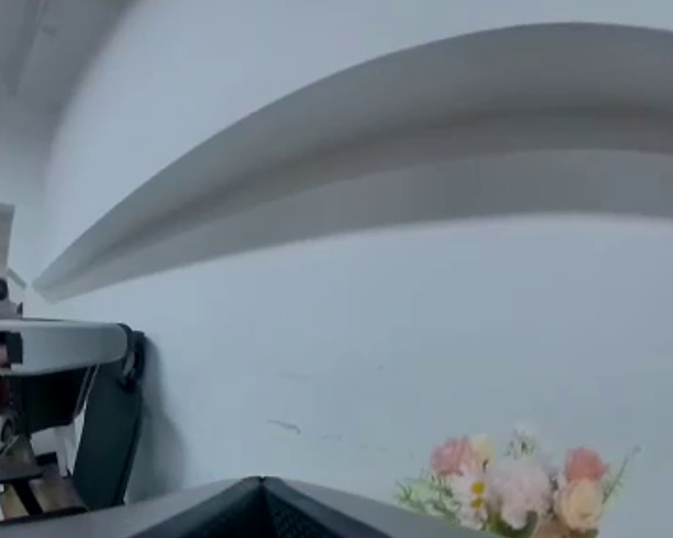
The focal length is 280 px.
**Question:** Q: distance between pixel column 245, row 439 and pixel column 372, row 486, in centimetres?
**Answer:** 29.0 centimetres

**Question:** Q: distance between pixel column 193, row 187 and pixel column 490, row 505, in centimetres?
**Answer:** 72.0 centimetres

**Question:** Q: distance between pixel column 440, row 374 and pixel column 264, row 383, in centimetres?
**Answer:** 32.6 centimetres

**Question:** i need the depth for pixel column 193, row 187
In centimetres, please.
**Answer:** 60.1 centimetres

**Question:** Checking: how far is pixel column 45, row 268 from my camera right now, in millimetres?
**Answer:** 1069 millimetres

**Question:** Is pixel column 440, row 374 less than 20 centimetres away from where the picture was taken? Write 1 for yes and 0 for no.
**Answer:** 0

